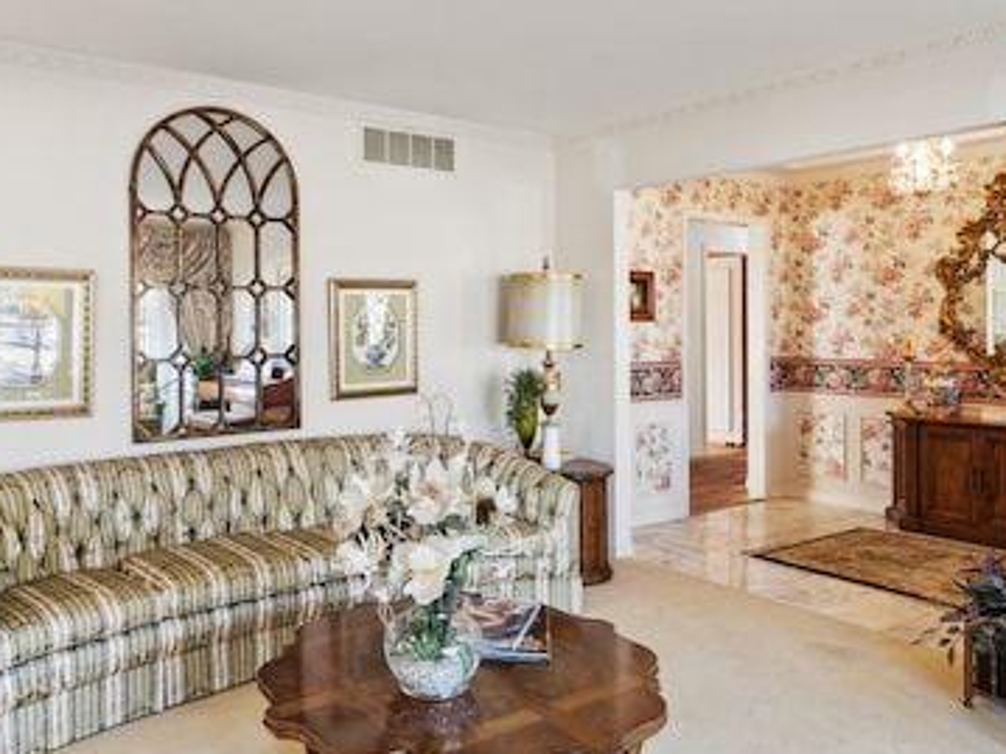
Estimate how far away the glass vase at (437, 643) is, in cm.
230.3
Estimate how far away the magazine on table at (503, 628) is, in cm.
276.5
